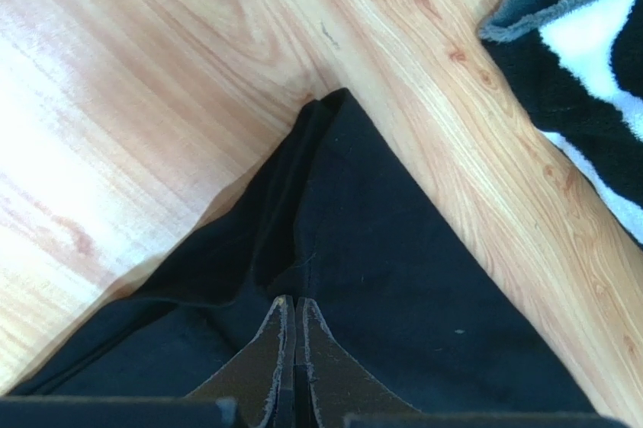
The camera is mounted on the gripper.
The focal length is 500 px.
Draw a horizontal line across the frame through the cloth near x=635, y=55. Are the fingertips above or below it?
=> below
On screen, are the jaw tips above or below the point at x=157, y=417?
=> above
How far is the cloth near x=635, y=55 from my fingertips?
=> 7.3 in
